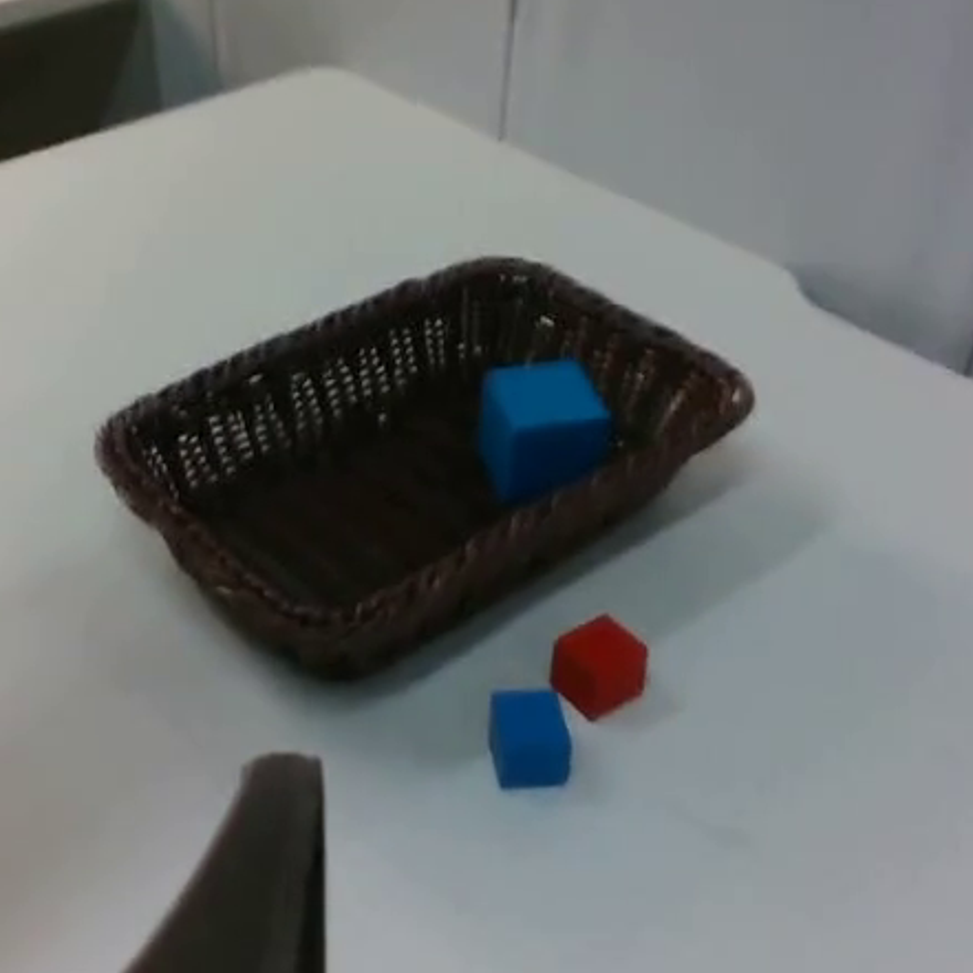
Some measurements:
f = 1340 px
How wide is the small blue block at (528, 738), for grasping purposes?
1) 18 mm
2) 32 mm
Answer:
2
